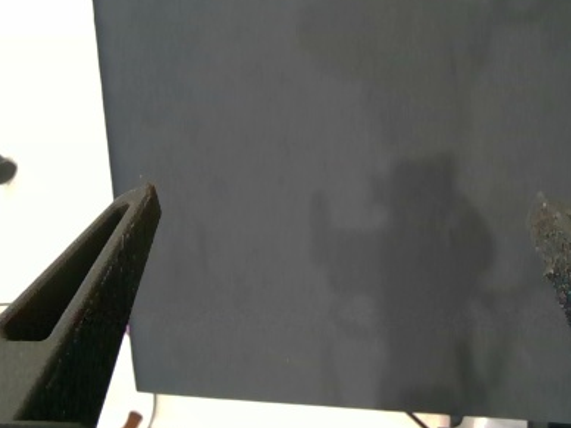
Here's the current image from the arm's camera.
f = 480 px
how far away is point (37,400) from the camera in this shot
About 2.7 in.
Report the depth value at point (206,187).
About 15.6 in.
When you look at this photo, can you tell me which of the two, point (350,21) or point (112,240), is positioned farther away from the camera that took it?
Point (350,21).
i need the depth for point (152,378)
About 17.1 in.
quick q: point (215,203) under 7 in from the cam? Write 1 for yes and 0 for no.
0
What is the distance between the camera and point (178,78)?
About 15.4 in.
